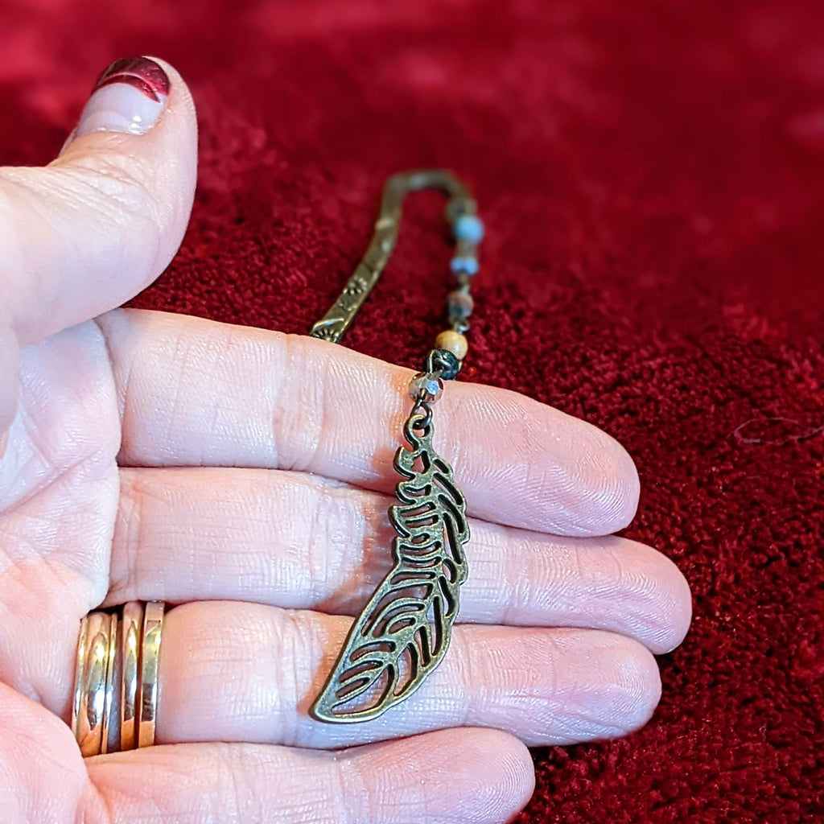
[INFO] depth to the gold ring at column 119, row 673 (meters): 0.194
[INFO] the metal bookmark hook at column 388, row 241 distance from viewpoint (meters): 0.255
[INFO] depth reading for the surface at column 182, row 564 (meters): 0.203
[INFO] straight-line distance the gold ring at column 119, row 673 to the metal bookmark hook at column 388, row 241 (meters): 0.095
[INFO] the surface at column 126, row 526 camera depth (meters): 0.205
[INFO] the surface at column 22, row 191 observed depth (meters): 0.187
